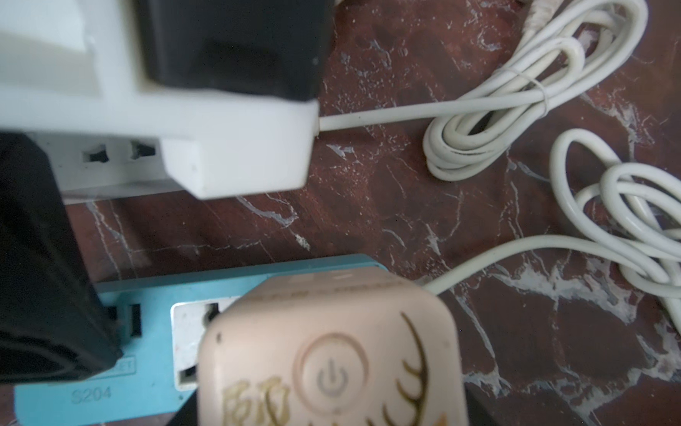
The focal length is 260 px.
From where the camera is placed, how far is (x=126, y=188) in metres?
0.119

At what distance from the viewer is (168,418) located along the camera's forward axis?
135 millimetres

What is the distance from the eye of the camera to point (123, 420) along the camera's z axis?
0.431 feet

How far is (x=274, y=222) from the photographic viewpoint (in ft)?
0.493

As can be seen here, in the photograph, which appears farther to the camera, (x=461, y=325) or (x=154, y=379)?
(x=461, y=325)

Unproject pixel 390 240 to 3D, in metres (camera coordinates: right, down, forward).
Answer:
(0.030, 0.016, 0.162)

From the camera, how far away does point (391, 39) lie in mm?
169

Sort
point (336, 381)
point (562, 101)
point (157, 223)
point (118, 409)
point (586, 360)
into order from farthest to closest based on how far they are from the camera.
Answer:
point (586, 360)
point (562, 101)
point (157, 223)
point (118, 409)
point (336, 381)

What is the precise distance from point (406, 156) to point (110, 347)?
0.168m

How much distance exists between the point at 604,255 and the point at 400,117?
0.516 feet

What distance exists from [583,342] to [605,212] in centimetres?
8.6

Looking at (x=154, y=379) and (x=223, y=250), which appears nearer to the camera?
(x=154, y=379)

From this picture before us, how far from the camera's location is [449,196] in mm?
171

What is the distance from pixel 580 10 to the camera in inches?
6.37

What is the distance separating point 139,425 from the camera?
0.435 feet

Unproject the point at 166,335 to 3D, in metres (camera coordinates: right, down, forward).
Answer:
(-0.074, 0.048, 0.108)

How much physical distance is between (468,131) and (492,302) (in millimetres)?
103

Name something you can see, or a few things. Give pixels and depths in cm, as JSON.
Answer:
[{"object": "white power strip", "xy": [116, 171], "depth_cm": 11.0}, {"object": "socket", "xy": [135, 292], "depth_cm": 10.7}, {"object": "pale pink cube plug", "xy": [327, 364], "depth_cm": 5.2}]
